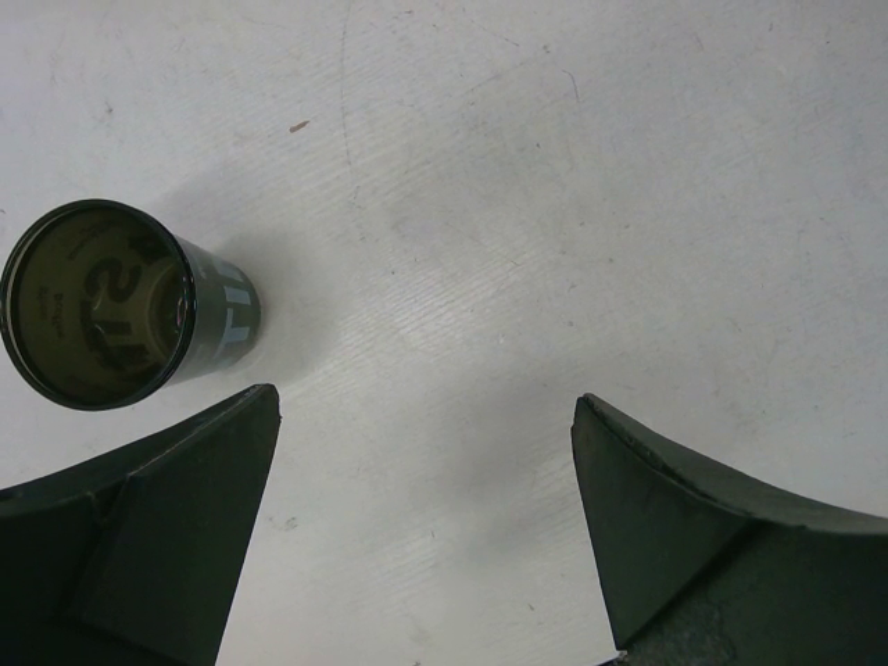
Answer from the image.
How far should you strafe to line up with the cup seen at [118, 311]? Just about 168 millimetres to the left.
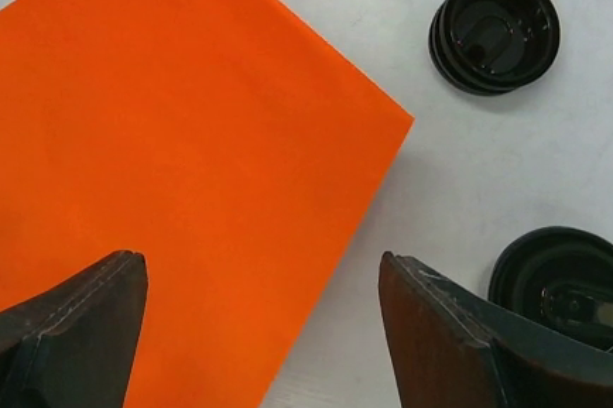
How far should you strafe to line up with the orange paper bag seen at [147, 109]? Just about 59 millimetres to the left.
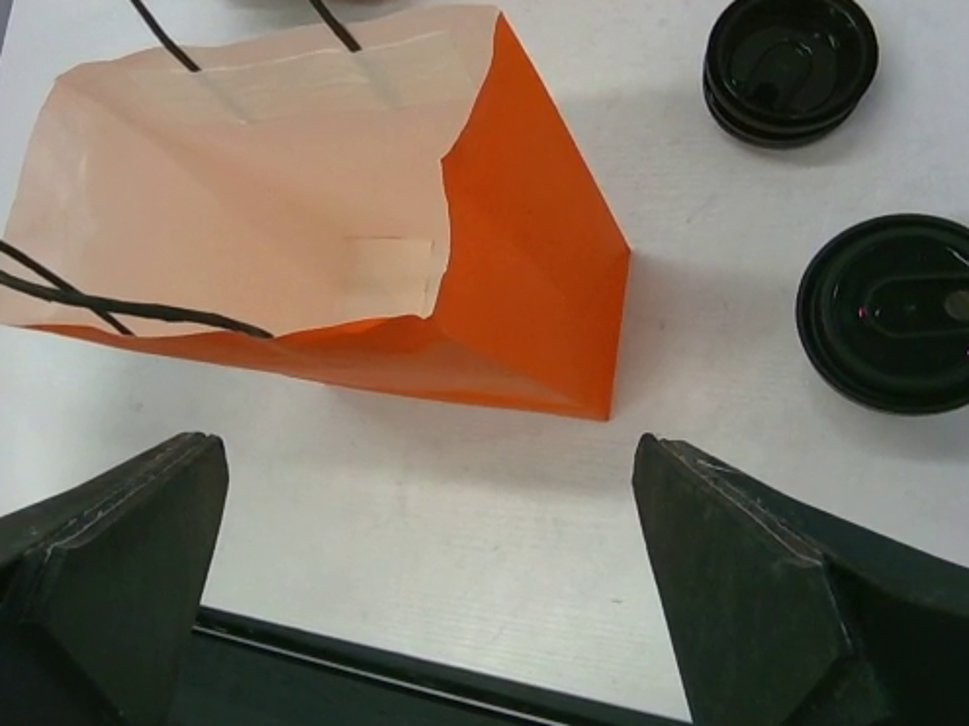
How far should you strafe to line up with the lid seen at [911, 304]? Just about 206 millimetres to the right.
